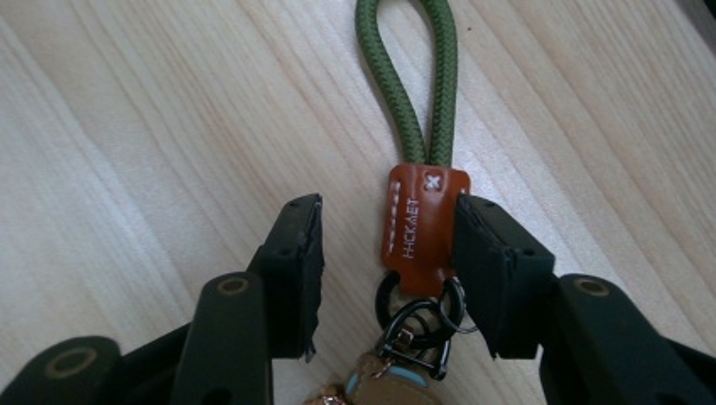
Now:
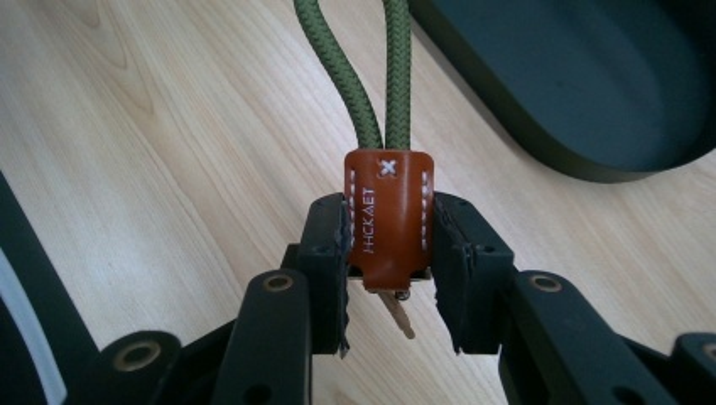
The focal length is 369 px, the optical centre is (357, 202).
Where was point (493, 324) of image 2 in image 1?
on the gripper
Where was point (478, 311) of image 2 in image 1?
on the gripper
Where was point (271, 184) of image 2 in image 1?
[257, 131]
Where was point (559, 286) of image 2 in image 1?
on the gripper
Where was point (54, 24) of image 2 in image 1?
out of view
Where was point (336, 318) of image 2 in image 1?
on the gripper
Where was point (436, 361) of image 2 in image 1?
out of view
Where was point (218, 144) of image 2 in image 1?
[156, 47]
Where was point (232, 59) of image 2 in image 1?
out of view
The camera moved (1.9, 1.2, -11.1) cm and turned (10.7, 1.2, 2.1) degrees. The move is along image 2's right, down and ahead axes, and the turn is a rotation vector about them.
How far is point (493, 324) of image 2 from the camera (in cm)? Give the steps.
Same point in image 1: it moves with the camera, so can't triangulate
Estimated depth: about 7.8 cm
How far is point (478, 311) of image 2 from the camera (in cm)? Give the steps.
Same point in image 1: it moves with the camera, so can't triangulate
Estimated depth: about 7.7 cm
